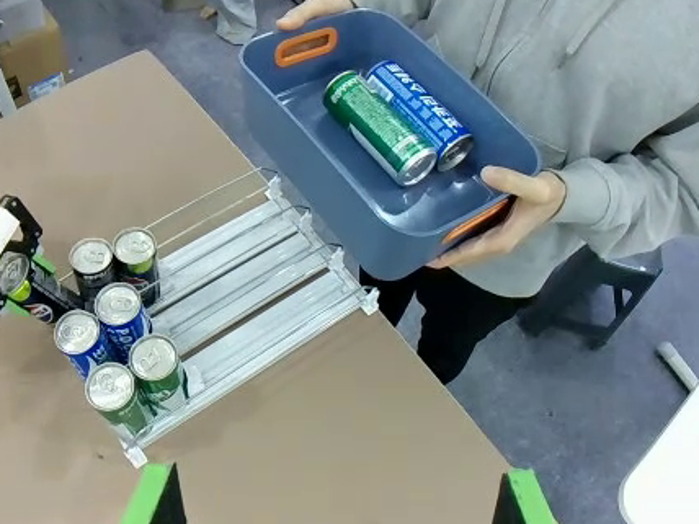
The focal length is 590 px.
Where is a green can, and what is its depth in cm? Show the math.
Location: (397, 144)
Edge pixels: (362, 144), (394, 113)
Size in pixels = √((394 − 362)² + (144 − 113)²) = 45 px
Actual size ≈ 4.5 cm
Depth = focal length × actual size ÷ size in pixels = 590 × 4.5 ÷ 45 = 59.0 cm
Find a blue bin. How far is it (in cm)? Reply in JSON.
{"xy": [356, 35], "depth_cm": 62.0}
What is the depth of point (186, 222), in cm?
82.2
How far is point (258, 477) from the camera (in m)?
0.679
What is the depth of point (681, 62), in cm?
44.3
